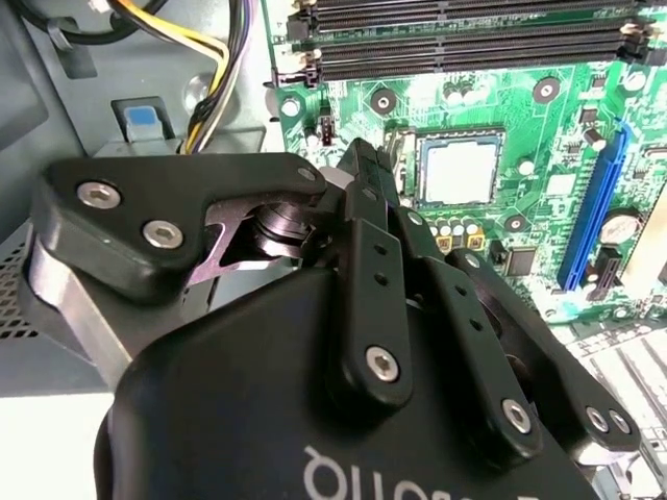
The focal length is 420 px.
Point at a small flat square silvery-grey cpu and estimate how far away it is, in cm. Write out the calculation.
Location: (459, 172)
Opposite edges: (424, 172), (495, 172)
Size in the image = 495 − 424 = 71 px
Real size ≈ 3.7 cm
Depth = focal length × real size / size in the image = 420 × 3.7 / 71 = 21.9 cm
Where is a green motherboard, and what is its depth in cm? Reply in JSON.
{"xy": [542, 136], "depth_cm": 20.4}
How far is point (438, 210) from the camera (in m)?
0.230
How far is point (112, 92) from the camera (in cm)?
20.0
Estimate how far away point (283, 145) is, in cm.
20.7
